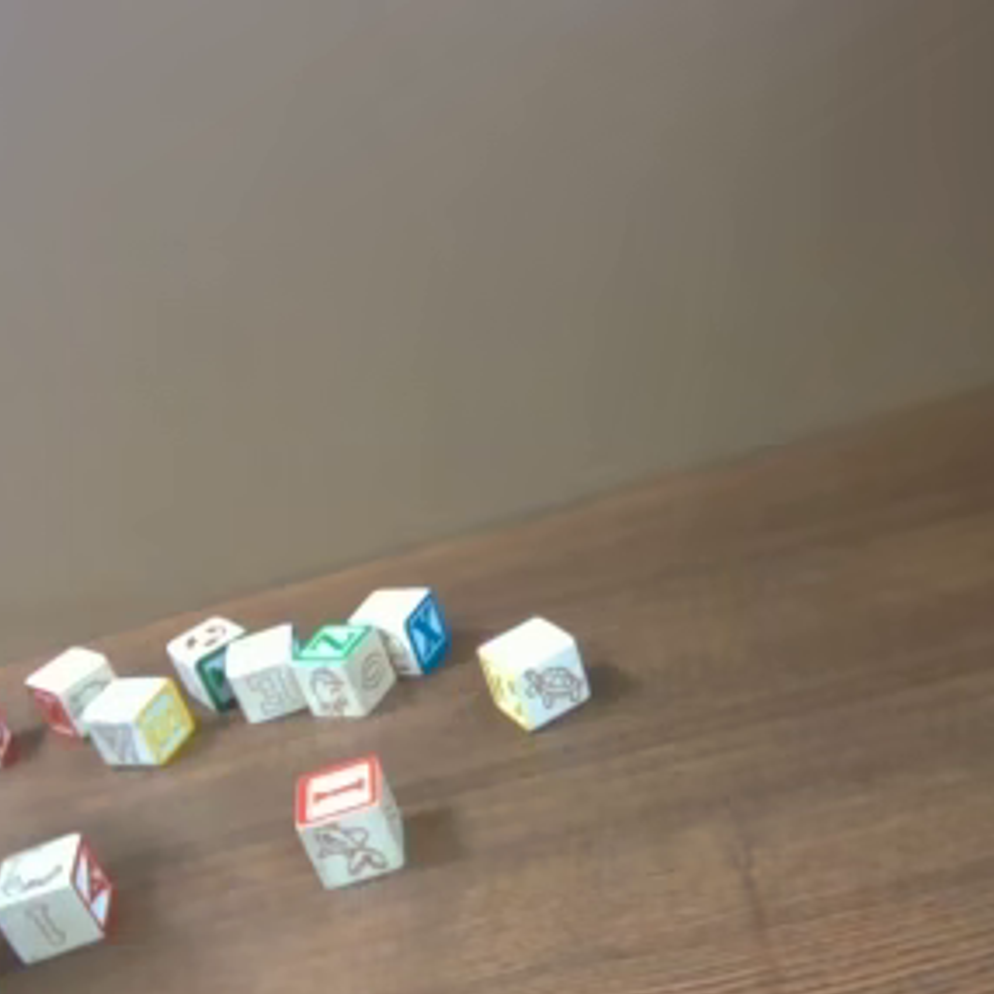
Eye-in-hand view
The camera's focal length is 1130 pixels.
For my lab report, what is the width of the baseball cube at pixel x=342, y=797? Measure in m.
0.034

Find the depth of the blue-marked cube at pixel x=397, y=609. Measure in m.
0.509

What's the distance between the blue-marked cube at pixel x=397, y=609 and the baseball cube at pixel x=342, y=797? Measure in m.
0.134

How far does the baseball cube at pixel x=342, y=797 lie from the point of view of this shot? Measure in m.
0.392

